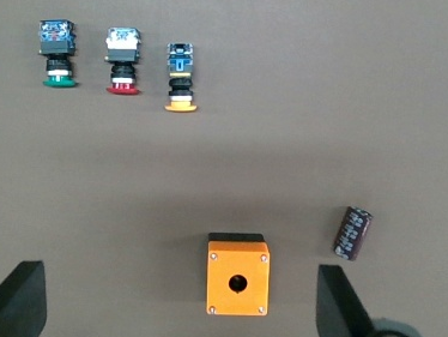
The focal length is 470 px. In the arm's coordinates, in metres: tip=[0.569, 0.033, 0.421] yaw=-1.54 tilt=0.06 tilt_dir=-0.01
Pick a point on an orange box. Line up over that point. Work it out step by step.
Orange box: at (237, 274)
Spot straight below the gripper: (203, 136)
Offset right in the picture ≈ 0.038 m
Offset up in the picture ≈ -0.155 m
Picture right, in the arm's axes = (cos(yaw), sin(yaw)) = (cos(-1.54), sin(-1.54)) = (0.031, -1.000)
Picture up, in the arm's axes = (-sin(yaw), cos(yaw)) = (1.000, 0.031)
Move = offset right * picture right + offset up * picture up = 0.038 * (0.031, -1.000) + (-0.155) * (1.000, 0.031) = (-0.154, -0.043) m
New position = tip + move = (0.569, 0.033) + (-0.154, -0.043) = (0.415, -0.010) m
Length of the move = sqrt((-0.154)^2 + (-0.043)^2) = 0.160 m
Lined up before moving (within 0.02 m)? 0.160 >= 0.02, so no
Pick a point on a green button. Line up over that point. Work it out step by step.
Green button: at (55, 52)
Spot straight below the gripper: (203, 136)
Offset right in the picture ≈ -0.173 m
Offset up in the picture ≈ 0.107 m
Picture right, in the arm's axes = (cos(yaw), sin(yaw)) = (cos(-1.54), sin(-1.54)) = (0.031, -1.000)
Picture up, in the arm's axes = (-sin(yaw), cos(yaw)) = (1.000, 0.031)
Move = offset right * picture right + offset up * picture up = -0.173 * (0.031, -1.000) + 0.107 * (1.000, 0.031) = (0.102, 0.176) m
New position = tip + move = (0.569, 0.033) + (0.102, 0.176) = (0.671, 0.209) m
Length of the move = sqrt(0.102^2 + 0.176^2) = 0.203 m
Lined up before moving (within 0.02 m)? 0.203 >= 0.02, so no
